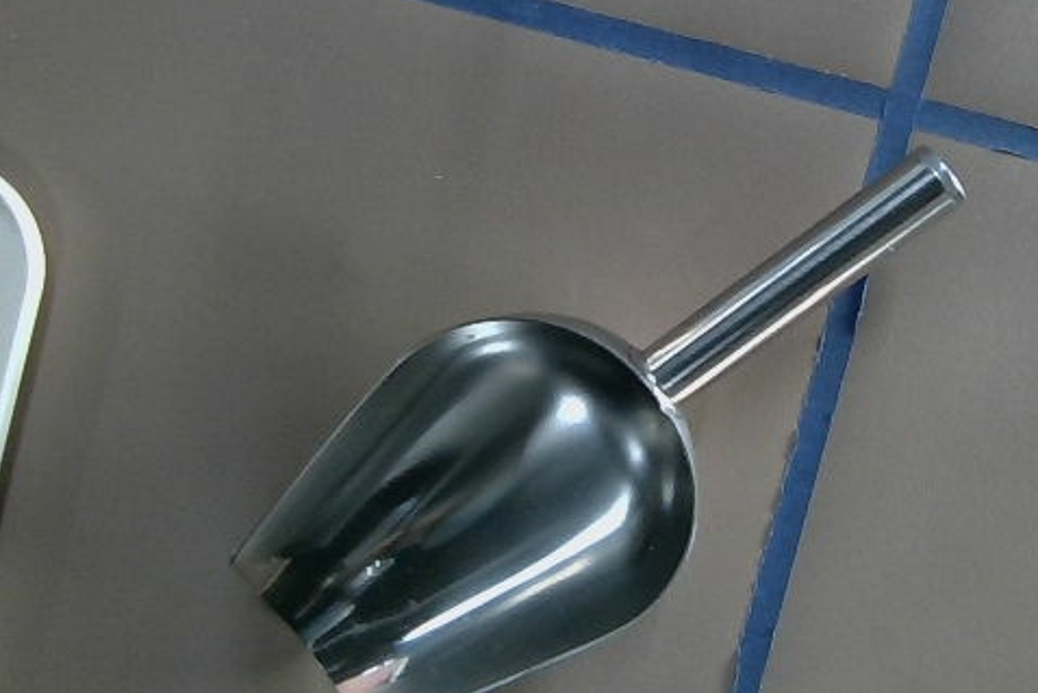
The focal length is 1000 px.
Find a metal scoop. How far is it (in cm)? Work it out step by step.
Pixel: (489, 505)
Edges: (311, 650), (942, 160)
Size in the image = sqrt((942 - 311)**2 + (650 - 160)**2) = 799 px
True size ~ 23.9 cm
Depth = focal length * true size / size in the image = 1000 * 23.9 / 799 = 29.9 cm
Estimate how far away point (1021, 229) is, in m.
0.313
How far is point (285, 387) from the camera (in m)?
0.317
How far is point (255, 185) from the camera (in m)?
0.313
